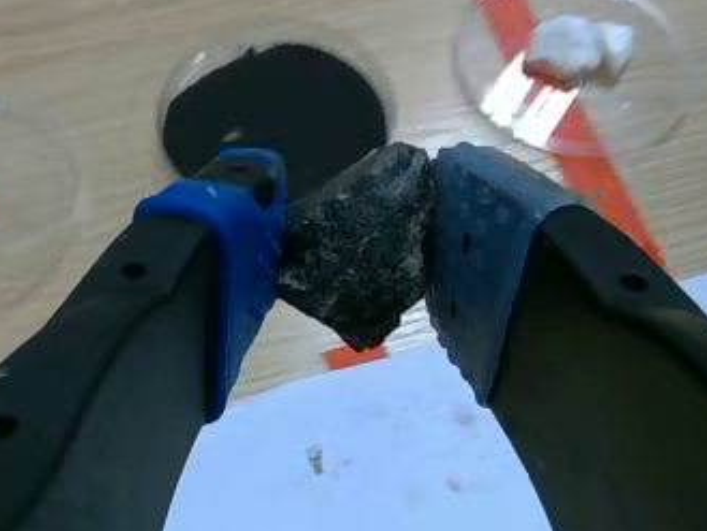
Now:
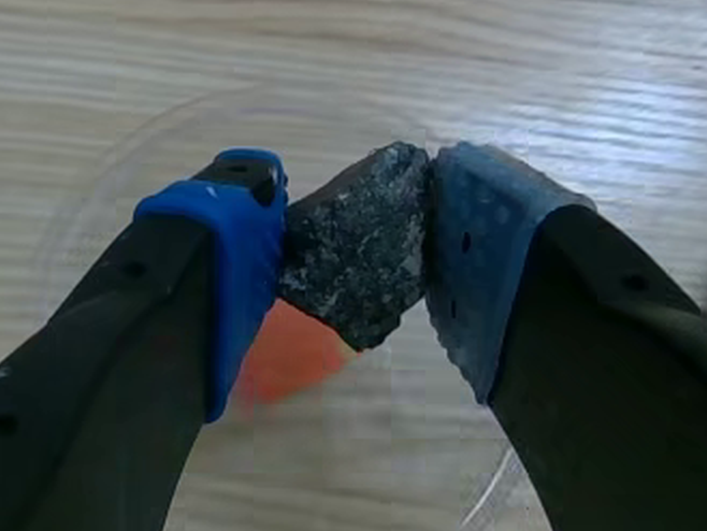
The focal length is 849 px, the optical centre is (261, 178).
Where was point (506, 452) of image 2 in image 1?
[78, 208]
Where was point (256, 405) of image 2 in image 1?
out of view
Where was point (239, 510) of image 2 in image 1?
out of view
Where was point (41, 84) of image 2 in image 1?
out of view
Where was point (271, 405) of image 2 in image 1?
out of view
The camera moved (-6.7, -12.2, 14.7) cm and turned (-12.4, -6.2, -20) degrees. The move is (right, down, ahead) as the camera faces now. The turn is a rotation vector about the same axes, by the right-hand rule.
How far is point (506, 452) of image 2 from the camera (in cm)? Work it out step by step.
Match in image 1: (78, 208)
Lens distortion: small
With the camera's turn undone = (78, 208) rotated by (12.4, 6.2, 20) degrees = (201, -22)
Shift in y = -22 - 452 = -474 px
Pixels from centre = -22 - 178 = -200 px
Depth = (focal length * move down - pixels from centre * move ahead) / shift = (849 * (-12.2) - (-200) * 14.7) / (-474) = (-10357.8 - (-2940)) / (-474) = -7417.8 / (-474) = 15.6 cm
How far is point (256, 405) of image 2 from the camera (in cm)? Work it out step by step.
Match in image 1: out of view, so can't triangulate
Depth by eye ≈ 15.7 cm
